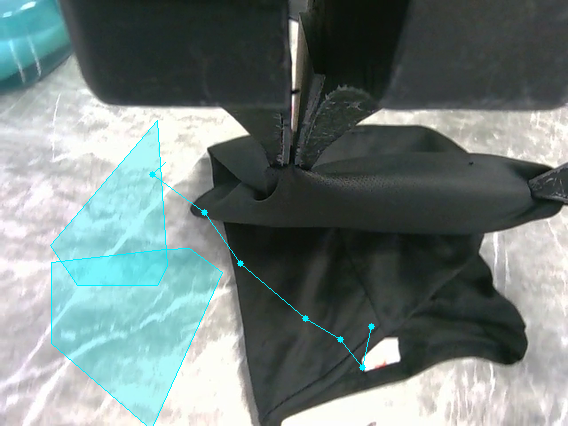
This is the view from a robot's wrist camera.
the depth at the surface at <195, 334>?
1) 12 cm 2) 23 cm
2
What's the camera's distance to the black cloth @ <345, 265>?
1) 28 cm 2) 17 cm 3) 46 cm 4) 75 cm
1
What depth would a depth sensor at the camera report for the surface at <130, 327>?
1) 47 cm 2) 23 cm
2
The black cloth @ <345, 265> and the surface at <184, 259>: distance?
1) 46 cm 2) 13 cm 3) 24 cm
2
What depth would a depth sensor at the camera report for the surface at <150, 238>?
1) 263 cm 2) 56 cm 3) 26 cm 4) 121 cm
3
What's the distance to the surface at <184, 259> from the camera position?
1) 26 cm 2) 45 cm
1
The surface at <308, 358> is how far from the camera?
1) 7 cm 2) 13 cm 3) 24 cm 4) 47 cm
3
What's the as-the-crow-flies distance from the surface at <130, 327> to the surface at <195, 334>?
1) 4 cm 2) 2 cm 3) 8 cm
1
